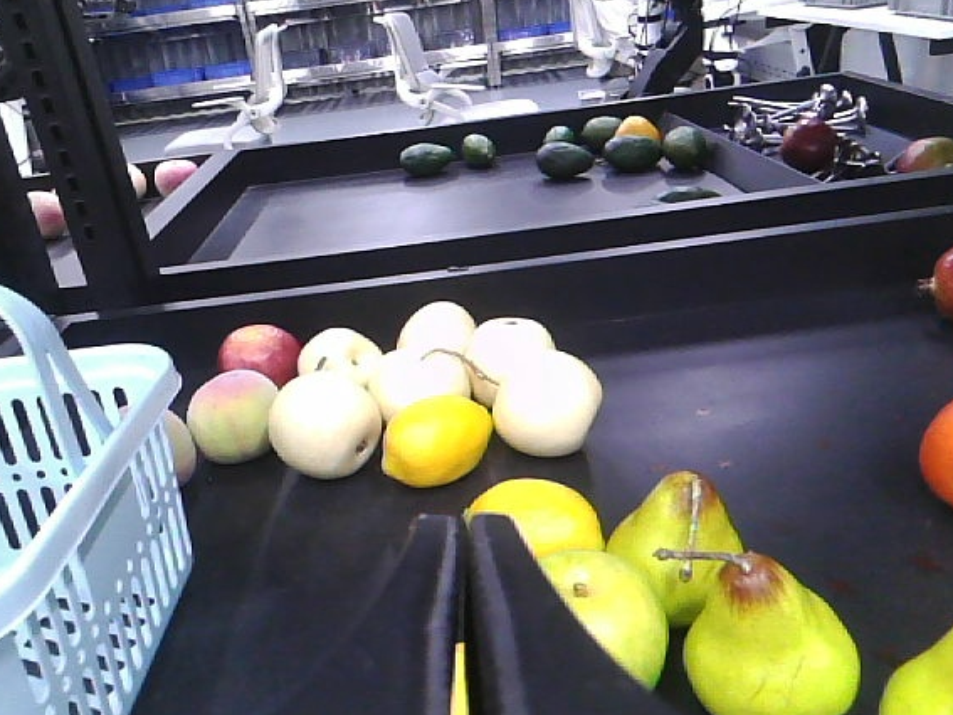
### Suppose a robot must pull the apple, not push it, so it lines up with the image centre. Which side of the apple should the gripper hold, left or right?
right

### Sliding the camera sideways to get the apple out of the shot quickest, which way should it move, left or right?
right

